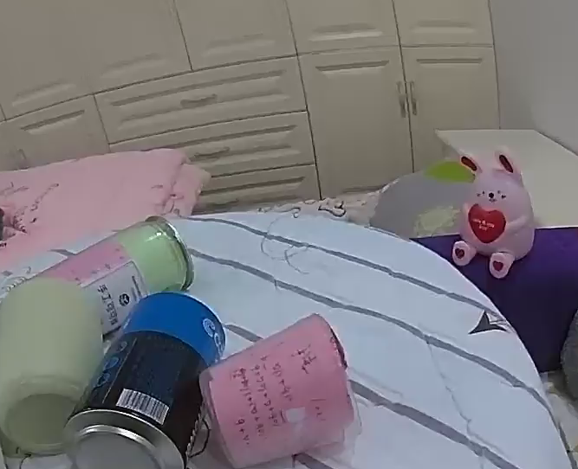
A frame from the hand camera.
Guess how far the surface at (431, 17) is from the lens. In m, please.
Approx. 1.92 metres.
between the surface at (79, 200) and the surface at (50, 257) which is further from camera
The surface at (79, 200).
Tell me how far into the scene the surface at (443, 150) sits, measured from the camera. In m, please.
Approx. 1.70 metres.
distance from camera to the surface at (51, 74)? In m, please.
Approx. 1.92 metres.
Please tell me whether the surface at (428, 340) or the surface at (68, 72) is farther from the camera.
The surface at (68, 72).
